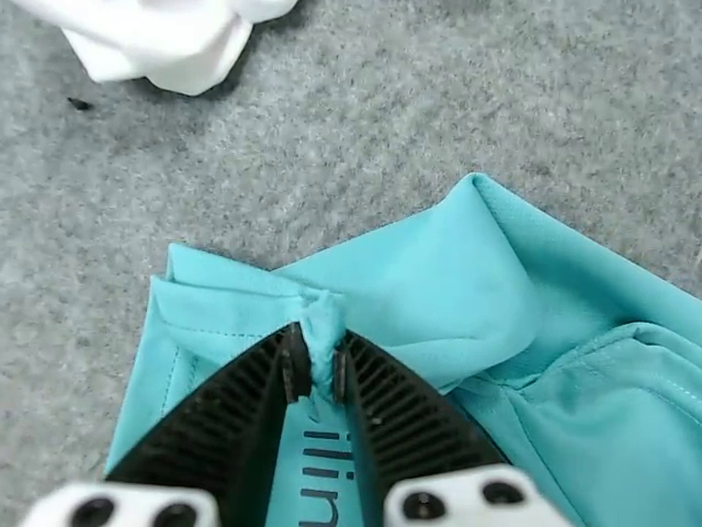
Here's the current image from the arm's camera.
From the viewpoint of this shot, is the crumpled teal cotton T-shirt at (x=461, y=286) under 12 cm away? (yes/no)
No.
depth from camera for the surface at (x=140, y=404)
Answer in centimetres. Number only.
15.2
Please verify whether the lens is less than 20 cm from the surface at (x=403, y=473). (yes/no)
Yes.
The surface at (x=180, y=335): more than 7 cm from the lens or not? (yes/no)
Yes.
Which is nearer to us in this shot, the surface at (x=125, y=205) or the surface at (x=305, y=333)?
surface at (x=305, y=333)
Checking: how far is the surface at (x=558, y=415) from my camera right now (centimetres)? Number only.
15.6
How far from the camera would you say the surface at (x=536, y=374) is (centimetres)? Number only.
16.3
